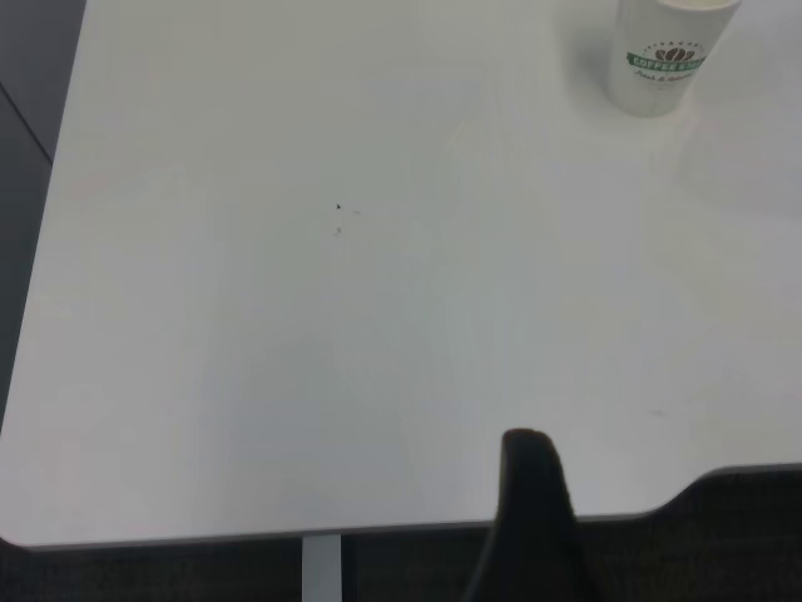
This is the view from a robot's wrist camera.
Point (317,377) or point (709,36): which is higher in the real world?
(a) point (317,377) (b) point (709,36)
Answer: b
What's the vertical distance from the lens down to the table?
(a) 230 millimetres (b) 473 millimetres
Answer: b
